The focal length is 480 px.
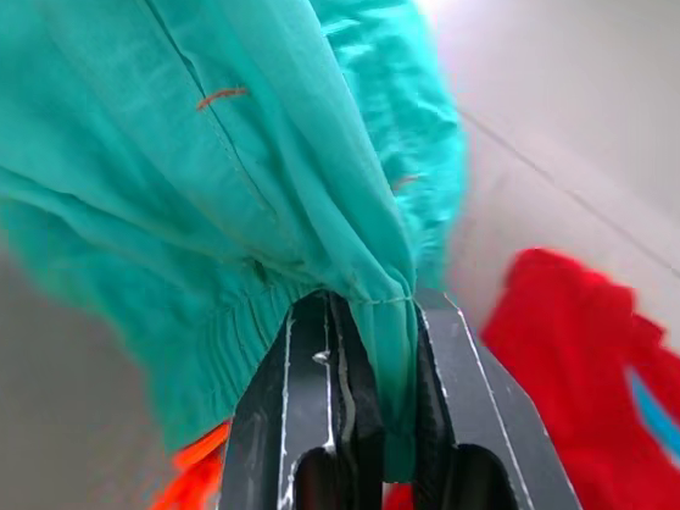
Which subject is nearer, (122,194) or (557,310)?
(122,194)

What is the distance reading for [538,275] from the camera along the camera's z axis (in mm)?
189

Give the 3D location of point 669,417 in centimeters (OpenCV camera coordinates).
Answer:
(11.0, 5.4, 16.4)

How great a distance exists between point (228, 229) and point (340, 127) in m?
0.032

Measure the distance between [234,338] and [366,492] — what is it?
0.060 m

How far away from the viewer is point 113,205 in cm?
10.6

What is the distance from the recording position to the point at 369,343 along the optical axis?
7.4 centimetres

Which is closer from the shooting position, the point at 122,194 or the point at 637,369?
the point at 122,194

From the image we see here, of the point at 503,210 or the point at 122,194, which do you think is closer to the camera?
the point at 122,194

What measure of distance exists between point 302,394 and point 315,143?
0.123 feet

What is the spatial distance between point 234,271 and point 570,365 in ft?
0.417

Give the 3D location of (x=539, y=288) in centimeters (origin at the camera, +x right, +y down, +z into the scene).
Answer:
(7.7, 1.3, 18.7)

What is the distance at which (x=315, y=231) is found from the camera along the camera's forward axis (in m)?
0.079

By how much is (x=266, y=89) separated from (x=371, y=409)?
2.07 inches

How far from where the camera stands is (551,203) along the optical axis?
207mm

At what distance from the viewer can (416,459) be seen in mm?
74

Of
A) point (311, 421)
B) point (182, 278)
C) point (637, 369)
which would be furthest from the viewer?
point (637, 369)

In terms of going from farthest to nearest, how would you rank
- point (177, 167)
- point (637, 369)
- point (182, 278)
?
point (637, 369)
point (182, 278)
point (177, 167)

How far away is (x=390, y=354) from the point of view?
2.91 inches

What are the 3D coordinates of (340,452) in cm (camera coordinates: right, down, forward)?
(0.0, 2.5, 6.2)

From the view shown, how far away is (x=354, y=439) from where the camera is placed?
0.063 m

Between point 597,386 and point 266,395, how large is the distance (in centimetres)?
14.6

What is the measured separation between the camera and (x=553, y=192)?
21.0 centimetres
